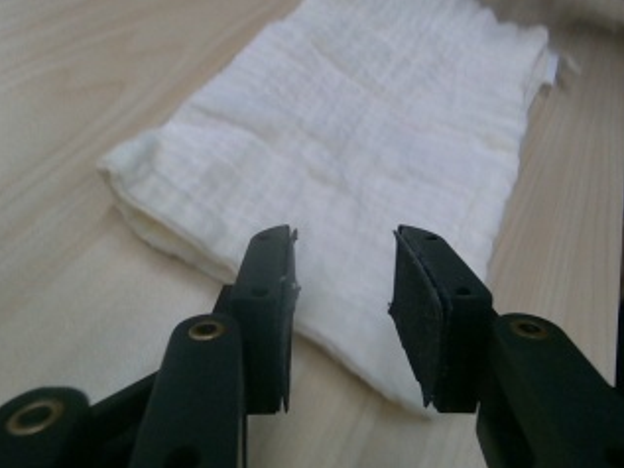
[request] Can the camera see the cloth right now? (Y/N)
[reply] Y
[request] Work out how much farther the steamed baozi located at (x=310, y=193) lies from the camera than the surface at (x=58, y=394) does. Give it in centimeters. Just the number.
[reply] no steamed baozi visible
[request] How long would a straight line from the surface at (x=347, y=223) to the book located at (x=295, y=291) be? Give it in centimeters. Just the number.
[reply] can't see any book
